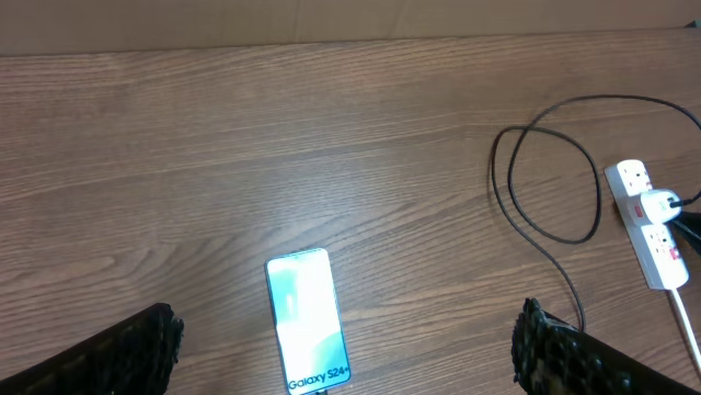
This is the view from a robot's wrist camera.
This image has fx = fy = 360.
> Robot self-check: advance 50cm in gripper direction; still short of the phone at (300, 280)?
no
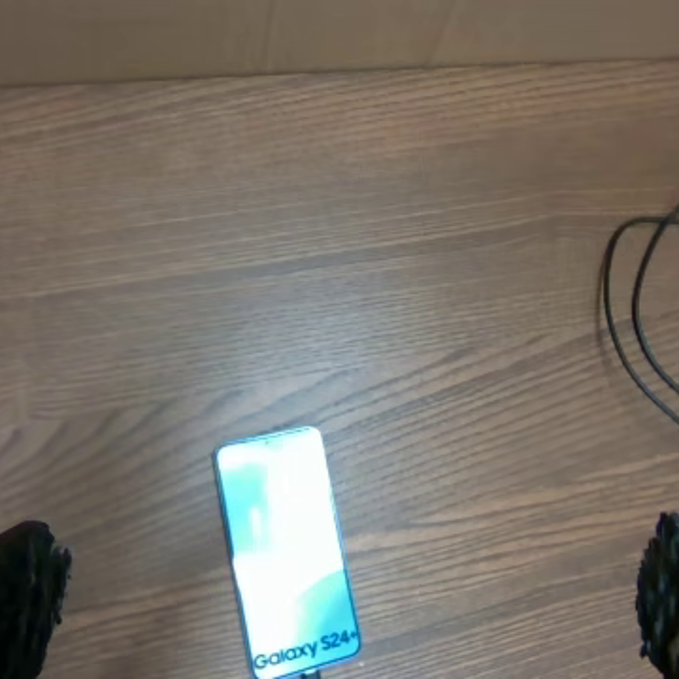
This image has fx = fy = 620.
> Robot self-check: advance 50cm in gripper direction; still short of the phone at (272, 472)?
no
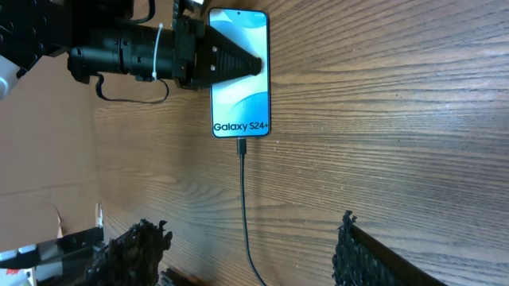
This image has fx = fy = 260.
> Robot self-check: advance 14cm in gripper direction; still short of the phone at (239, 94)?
yes
